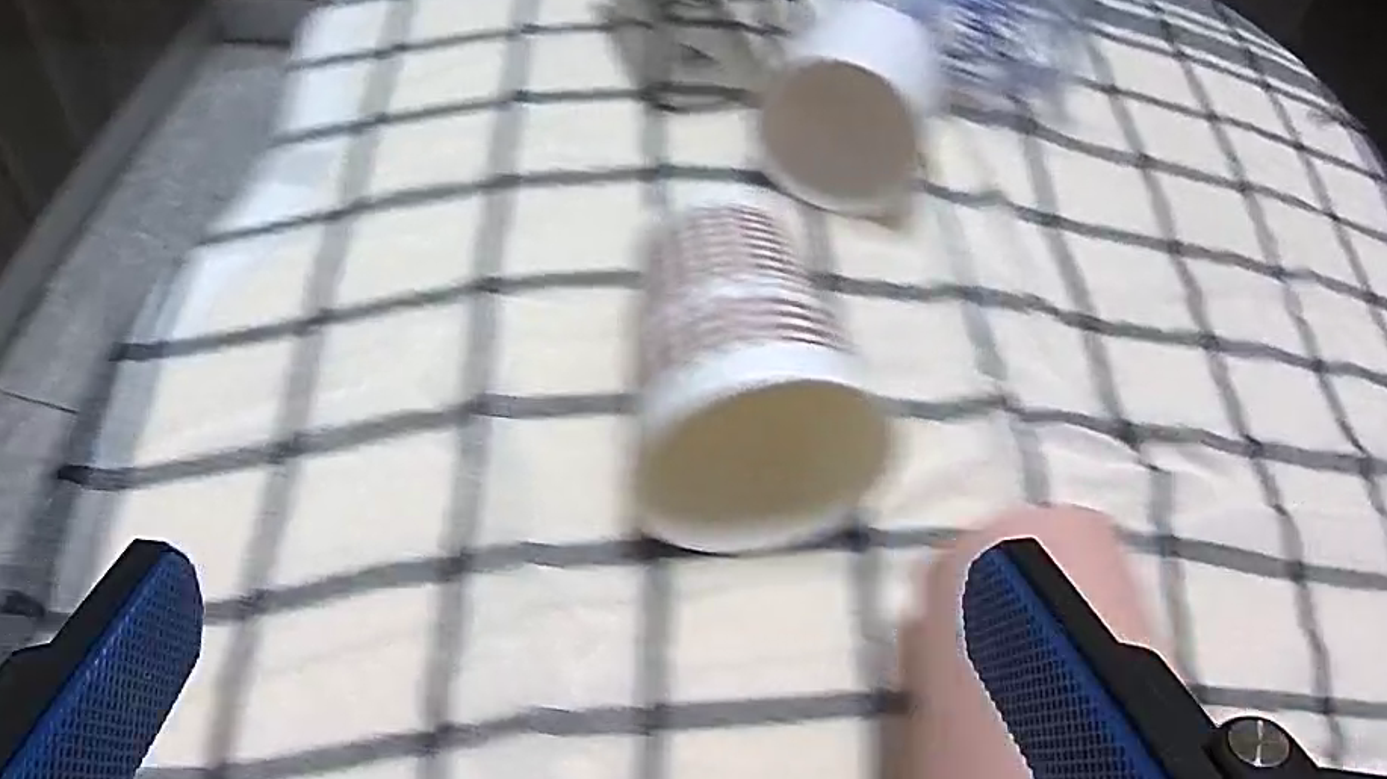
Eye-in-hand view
Query: If the rule is 'grab the white cup seen at (852, 114) unless it is farther from the camera than the red-patterned cup seen at (746, 378)', should the white cup seen at (852, 114) be grabbed?
Result: no
Query: When painting this scene from back to front, would the white cup seen at (852, 114) be painted after the red-patterned cup seen at (746, 378)?
Result: no
